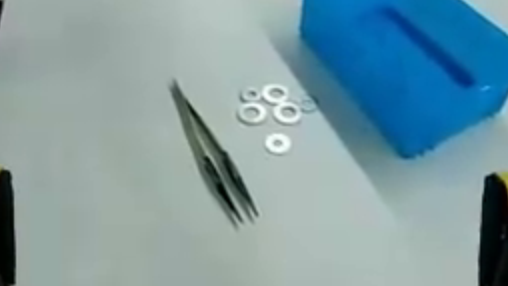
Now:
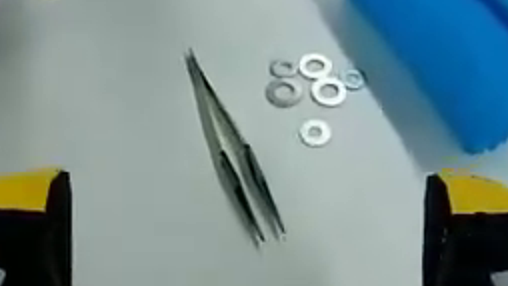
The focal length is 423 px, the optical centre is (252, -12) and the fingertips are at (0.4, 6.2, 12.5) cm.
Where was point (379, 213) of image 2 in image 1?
[331, 203]
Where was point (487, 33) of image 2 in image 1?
[420, 67]
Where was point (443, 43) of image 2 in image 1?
[379, 72]
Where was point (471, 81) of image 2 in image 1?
[401, 100]
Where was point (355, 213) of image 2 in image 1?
[312, 203]
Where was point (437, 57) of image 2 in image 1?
[374, 83]
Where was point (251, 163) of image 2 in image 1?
[228, 166]
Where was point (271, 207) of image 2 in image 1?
[246, 198]
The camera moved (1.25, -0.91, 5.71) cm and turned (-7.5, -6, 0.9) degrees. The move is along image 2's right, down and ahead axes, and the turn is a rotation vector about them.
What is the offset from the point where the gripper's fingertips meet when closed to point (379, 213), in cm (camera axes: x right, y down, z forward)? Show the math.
Same point in image 1: (331, 203)
Lens distortion: large, but it mostly cancels out here
Without the rotation = (331, 203) rotated by (7.5, 6, -0.9) degrees = (375, 140)
Shift in y = 140 − 213 = -73 px
Pixels from centre = 140 − (-12) = 152 px
Depth = (focal length × move down − pixels from centre × move ahead) ÷ shift = (423 × (-0.91) − 152 × 5.71) ÷ (-73) = (-384.93 − 867.92) ÷ (-73) = -1252.85 ÷ (-73) = 17.2 cm
Right of the camera ≈ 5.9 cm
Down from the camera ≈ 10.6 cm
Offset = (right, down, depth) − fingertips = (5.9, 10.6, 17.2) − (0.4, 6.2, 12.5) = (5.5, 4.4, 4.7) cm
If I closed now, would that point be between the fingertips? no
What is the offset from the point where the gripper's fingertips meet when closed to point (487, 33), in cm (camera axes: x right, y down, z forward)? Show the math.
Same point in image 1: (420, 67)
Lens distortion: too large to triangulate
Depth ≈ 25.4 cm
Right of the camera ≈ 15.9 cm
Down from the camera ≈ 3.0 cm
Offset = (right, down, depth) − fingertips = (15.9, 3.0, 25.4) − (0.4, 6.2, 12.5) = (15.5, -3.2, 12.9) cm
If I closed now, would that point be between the fingertips? no
